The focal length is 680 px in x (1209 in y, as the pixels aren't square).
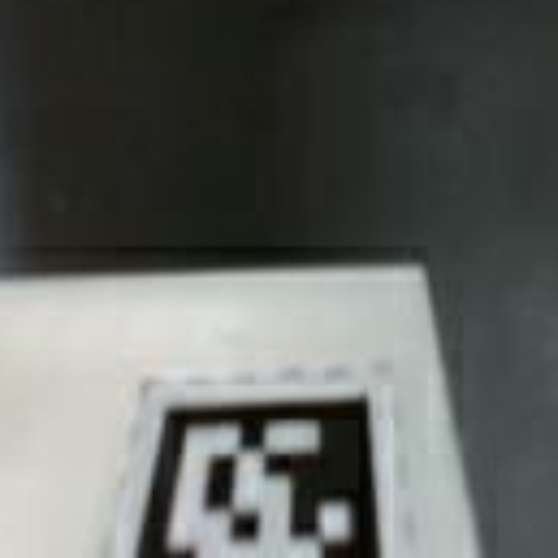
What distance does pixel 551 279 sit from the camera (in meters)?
0.13

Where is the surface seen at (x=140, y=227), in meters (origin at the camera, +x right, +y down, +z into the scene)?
(-0.027, -0.006, 0.136)

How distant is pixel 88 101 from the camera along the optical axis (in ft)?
0.43

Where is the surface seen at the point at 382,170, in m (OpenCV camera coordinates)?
(0.020, -0.012, 0.131)

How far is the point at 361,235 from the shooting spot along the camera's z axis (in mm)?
134

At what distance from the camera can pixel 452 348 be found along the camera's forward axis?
0.453ft

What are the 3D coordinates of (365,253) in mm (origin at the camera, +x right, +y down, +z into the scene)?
(17, -3, 135)

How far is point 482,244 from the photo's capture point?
0.435ft

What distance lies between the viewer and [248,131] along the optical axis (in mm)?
131

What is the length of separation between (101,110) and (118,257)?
0.055 feet

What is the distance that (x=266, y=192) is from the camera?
0.13 metres

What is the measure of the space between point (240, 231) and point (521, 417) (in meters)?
0.06

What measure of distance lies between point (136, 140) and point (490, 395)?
77mm

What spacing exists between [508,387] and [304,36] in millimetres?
59

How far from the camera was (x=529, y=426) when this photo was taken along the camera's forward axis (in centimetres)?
14.1

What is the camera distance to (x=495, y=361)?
138 mm

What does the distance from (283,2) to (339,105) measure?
0.049 ft
